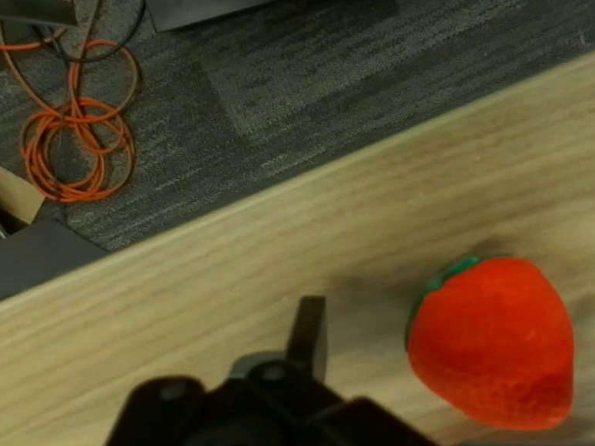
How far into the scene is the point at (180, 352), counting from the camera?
0.192 metres
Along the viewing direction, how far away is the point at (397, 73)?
1.211 metres
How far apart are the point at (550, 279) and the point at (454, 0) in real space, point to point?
1.120 metres
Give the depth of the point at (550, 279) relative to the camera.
0.170 metres
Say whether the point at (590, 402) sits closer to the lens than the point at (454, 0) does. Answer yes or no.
yes
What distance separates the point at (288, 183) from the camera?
0.174 metres
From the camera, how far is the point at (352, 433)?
0.088 metres
